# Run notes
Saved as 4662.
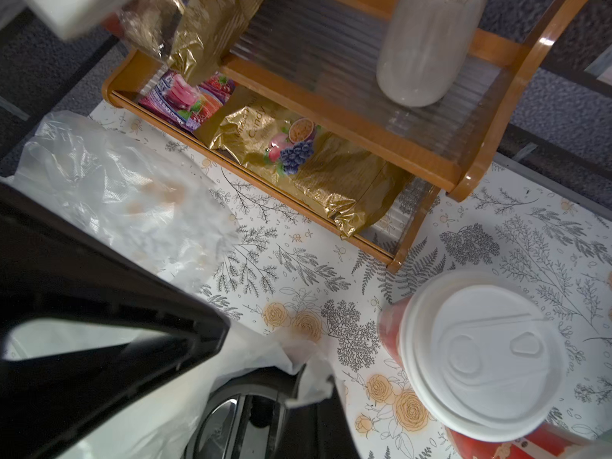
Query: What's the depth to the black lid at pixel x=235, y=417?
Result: 141 millimetres
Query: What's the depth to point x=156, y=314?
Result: 78 millimetres
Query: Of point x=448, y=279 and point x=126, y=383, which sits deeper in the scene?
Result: point x=448, y=279
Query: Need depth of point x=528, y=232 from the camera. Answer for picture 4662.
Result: 337 millimetres
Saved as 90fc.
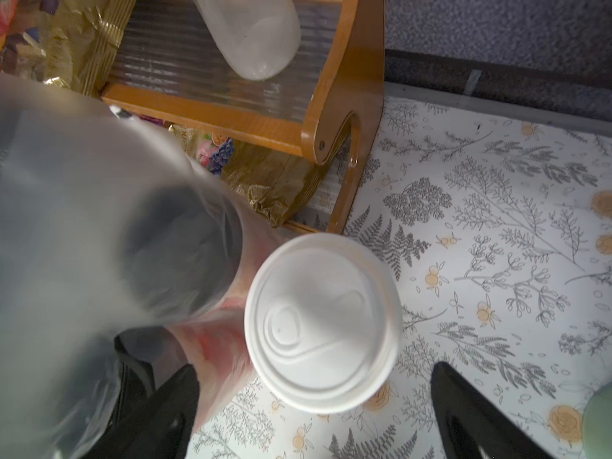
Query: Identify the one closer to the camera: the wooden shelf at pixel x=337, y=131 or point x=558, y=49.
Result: the wooden shelf at pixel x=337, y=131
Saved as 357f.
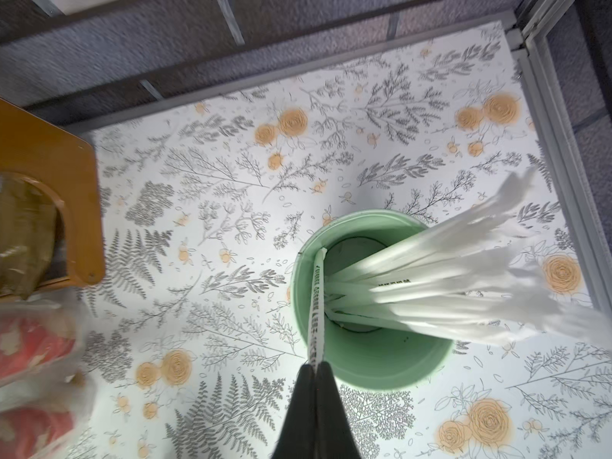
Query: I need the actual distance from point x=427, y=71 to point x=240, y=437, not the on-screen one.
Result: 483 millimetres
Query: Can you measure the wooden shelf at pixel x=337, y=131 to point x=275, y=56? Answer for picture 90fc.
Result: 71 millimetres
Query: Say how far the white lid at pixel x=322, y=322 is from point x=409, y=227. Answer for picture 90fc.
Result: 211 millimetres
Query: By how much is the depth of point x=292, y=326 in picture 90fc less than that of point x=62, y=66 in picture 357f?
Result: 196 millimetres
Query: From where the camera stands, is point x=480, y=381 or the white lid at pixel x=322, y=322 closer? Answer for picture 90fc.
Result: the white lid at pixel x=322, y=322
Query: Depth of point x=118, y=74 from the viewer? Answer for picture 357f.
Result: 356 millimetres
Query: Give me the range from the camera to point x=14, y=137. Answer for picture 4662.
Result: 407 millimetres
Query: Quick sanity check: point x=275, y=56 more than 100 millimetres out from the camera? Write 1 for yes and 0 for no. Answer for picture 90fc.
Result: 1
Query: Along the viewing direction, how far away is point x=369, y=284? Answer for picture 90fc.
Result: 127 millimetres
